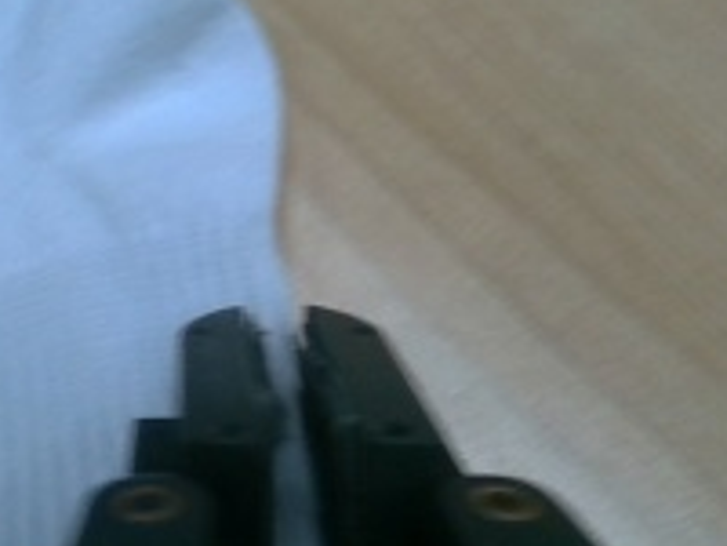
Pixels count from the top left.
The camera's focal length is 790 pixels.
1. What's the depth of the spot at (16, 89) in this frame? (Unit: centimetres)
The spot at (16, 89) sits about 11.7 cm away.
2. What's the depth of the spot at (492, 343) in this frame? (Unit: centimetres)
The spot at (492, 343) sits about 12.0 cm away.
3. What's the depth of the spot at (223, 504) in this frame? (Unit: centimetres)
The spot at (223, 504) sits about 7.1 cm away.
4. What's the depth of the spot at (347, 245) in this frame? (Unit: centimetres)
The spot at (347, 245) sits about 12.5 cm away.
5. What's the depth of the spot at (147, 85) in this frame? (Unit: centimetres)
The spot at (147, 85) sits about 11.6 cm away.
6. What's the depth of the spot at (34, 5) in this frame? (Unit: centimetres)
The spot at (34, 5) sits about 12.7 cm away.
